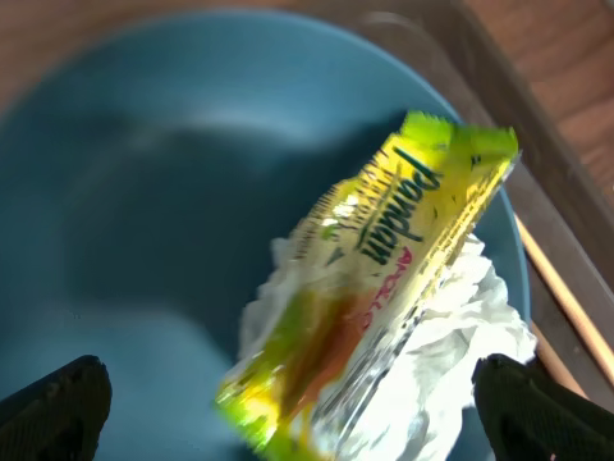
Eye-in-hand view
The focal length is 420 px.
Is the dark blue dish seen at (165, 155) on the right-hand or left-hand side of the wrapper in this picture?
Left.
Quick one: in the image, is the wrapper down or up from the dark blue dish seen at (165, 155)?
Down.
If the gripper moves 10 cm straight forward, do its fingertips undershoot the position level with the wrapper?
No.
